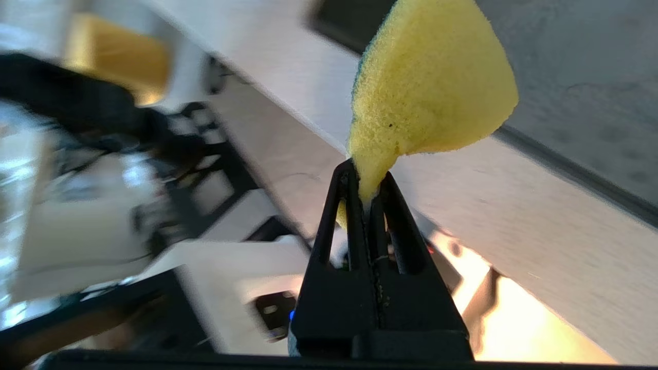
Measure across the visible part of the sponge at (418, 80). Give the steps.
Physical size ~ 5.3 cm
Opposite edges: (353, 117), (496, 38)
Apparent size = sqrt((496 - 353)**2 + (117 - 38)**2) = 163 px
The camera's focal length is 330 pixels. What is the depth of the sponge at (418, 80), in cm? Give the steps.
Depth = focal length * physical size / apparent size = 330 * 5.3 / 163 = 10.7 cm
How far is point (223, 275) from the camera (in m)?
0.289
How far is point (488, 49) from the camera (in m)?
0.105
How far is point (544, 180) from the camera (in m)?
0.281
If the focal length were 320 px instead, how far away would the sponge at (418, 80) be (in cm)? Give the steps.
Depth = focal length * physical size / apparent size = 320 * 5.3 / 163 = 10.4 cm
